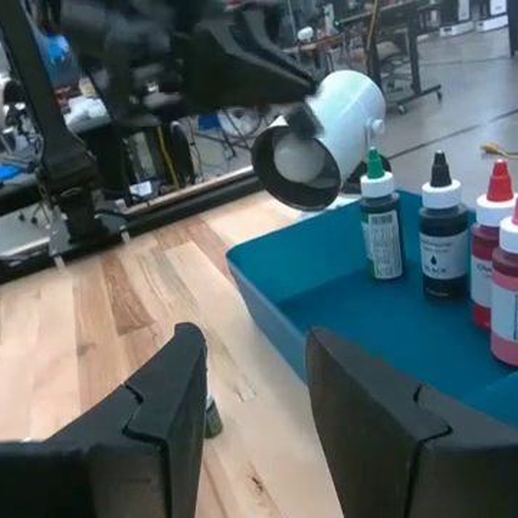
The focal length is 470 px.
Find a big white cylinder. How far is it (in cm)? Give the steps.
Location: (304, 166)
Edges: (271, 193), (376, 88)
Size in pixels = √((376 − 271)² + (193 − 88)²) = 148 px
Actual size ≈ 17.2 cm
Depth = focal length × actual size ÷ size in pixels = 470 × 17.2 ÷ 148 = 54.6 cm
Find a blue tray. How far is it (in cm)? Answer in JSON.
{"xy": [307, 287], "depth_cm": 46.0}
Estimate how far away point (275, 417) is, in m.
0.321
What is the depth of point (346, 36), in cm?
444.8
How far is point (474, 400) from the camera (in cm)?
20.9
